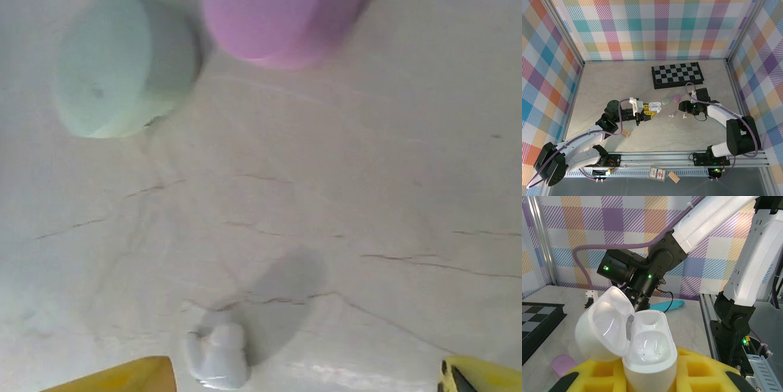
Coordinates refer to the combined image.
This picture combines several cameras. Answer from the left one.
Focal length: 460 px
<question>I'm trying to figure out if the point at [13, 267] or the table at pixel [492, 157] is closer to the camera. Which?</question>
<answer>The table at pixel [492, 157] is in front.</answer>
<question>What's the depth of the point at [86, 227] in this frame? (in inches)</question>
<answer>8.6 inches from the camera.</answer>
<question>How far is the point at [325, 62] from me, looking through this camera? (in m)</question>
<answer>About 0.135 meters from the camera.</answer>
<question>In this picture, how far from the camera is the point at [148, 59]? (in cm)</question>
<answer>I'd say 14.6 centimeters.</answer>
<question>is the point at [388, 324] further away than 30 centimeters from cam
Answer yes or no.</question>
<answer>No</answer>
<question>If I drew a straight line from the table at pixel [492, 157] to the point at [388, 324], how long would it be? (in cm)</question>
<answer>Around 5.4 centimeters, point to point.</answer>
